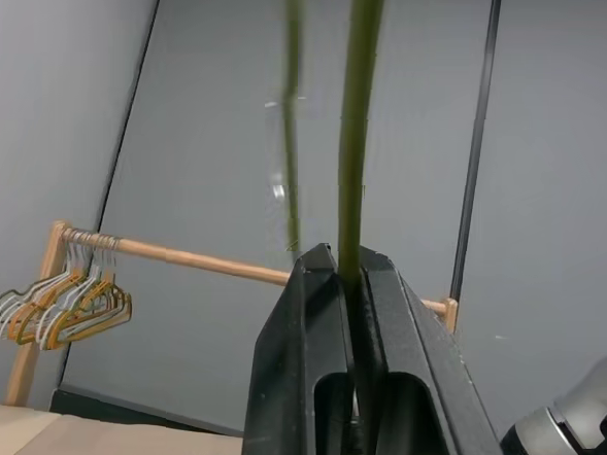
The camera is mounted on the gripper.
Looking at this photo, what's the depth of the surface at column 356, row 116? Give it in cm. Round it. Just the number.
7
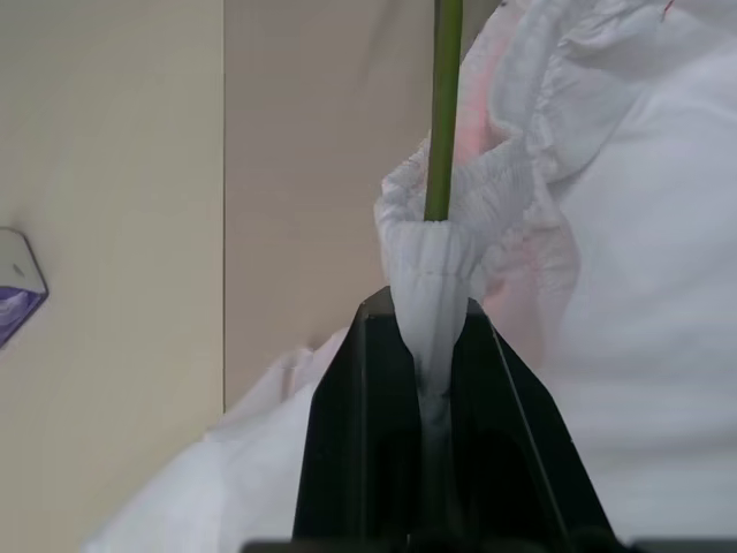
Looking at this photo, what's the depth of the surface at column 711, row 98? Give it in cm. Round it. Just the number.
21
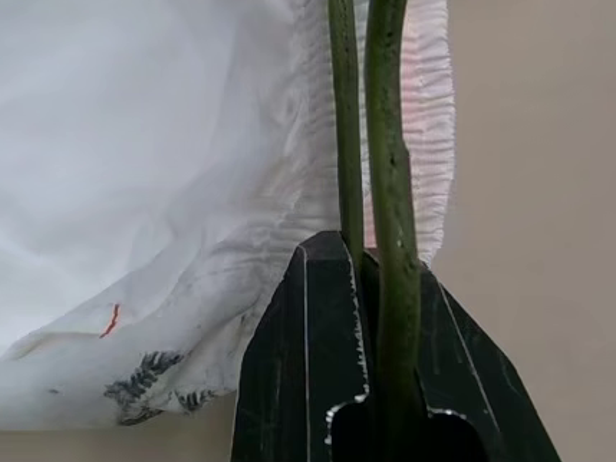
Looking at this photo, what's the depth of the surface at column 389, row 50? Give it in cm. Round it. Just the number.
7
